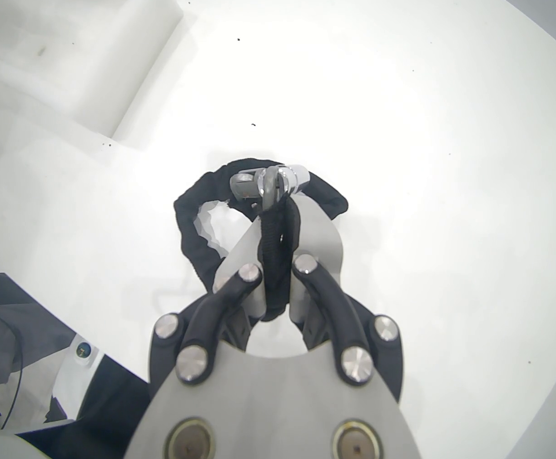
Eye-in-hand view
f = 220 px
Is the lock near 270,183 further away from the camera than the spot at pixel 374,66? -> no
